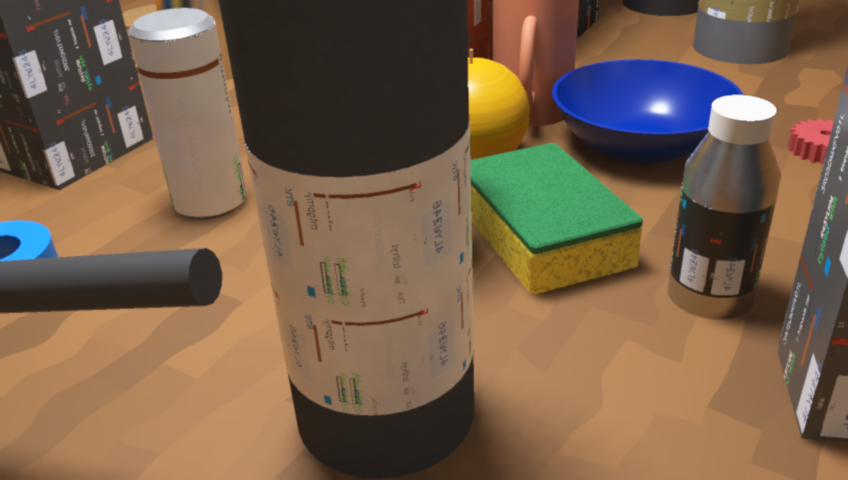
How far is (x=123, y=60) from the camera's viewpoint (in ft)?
2.075

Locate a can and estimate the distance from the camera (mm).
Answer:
(190, 110), 518 mm

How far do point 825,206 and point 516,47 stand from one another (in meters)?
0.324

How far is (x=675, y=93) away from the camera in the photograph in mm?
653

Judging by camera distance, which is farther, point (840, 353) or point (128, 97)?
point (128, 97)

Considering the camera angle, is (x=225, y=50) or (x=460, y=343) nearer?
(x=460, y=343)

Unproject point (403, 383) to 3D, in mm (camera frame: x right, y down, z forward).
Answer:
(-9, 60, 338)

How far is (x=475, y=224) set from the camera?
0.537 metres

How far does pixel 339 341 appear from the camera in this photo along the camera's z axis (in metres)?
0.325

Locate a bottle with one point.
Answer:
[725,211]

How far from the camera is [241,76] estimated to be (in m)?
0.282

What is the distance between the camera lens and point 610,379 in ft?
1.359

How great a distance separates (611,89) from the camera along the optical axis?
66.3cm

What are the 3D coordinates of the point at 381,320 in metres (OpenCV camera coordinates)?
(-0.017, 0.031, 0.318)

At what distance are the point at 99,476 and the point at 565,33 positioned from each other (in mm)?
452

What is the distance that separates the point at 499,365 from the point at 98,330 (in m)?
0.231

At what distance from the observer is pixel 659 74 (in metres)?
0.659

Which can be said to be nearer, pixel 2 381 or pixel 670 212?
pixel 2 381

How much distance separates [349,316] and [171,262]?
7.0cm
